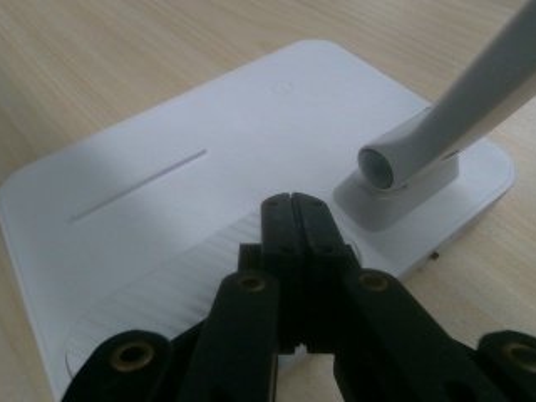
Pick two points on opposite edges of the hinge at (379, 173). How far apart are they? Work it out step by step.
Actual size ≈ 1.4 cm
Edges: (358, 152), (391, 185)
Apparent size = √((391 - 358)² + (185 - 152)²) = 47 px
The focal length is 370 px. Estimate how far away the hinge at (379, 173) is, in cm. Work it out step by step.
Distance from the camera = focal length × actual size / apparent size = 370 × 1.4 / 47 = 11.0 cm
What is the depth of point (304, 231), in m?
0.087
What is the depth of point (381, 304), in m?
0.063
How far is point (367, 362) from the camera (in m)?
0.060
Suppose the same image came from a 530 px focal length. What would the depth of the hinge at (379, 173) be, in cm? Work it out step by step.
Distance from the camera = focal length × actual size / apparent size = 530 × 1.4 / 47 = 15.8 cm
